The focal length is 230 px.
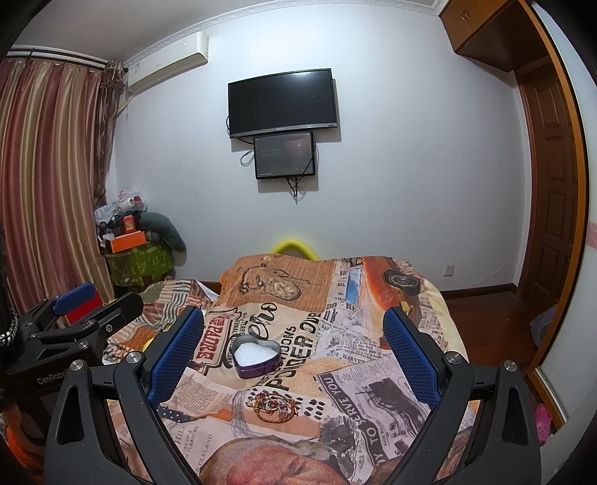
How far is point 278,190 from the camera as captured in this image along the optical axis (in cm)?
155.1

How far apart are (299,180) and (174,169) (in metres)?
1.02

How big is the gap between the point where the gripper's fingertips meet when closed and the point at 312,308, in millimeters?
554

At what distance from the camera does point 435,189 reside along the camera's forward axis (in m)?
1.35

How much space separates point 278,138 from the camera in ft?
4.51

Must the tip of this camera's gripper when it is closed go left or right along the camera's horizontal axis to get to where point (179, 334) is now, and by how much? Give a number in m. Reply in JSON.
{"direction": "left", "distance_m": 0.051}

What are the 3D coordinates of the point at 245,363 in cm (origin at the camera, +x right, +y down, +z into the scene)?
(-8.8, 22.4, 39.6)

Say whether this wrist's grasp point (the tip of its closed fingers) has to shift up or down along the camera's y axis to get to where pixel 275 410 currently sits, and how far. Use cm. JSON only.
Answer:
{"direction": "down", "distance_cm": 20.2}

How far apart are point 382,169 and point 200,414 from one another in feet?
5.11

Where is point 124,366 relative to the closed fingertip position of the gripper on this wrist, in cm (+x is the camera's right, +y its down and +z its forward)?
(-6.6, 1.0, -6.6)

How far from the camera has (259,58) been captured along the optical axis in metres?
1.28

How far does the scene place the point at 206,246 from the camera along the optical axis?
1764mm

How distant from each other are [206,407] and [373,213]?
1466 millimetres

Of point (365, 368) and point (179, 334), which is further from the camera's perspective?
point (365, 368)

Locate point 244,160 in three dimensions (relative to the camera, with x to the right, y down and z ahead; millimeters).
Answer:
(-325, -610, 1527)

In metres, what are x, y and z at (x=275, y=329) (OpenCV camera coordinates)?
(-0.037, 0.194, 0.514)

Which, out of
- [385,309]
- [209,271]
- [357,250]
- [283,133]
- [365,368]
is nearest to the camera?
[365,368]

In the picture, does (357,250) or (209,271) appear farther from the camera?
(209,271)

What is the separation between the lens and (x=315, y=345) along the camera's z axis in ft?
1.56

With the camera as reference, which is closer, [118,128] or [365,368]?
[365,368]

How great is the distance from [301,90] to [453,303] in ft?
6.40

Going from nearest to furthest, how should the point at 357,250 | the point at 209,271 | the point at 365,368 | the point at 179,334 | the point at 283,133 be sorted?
1. the point at 179,334
2. the point at 365,368
3. the point at 283,133
4. the point at 357,250
5. the point at 209,271

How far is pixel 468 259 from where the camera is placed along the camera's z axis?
1.44 m

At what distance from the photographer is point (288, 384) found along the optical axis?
33.1 centimetres

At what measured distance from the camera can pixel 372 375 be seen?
1.206ft

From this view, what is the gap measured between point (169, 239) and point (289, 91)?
1403 mm

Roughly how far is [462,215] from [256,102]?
65.98 inches
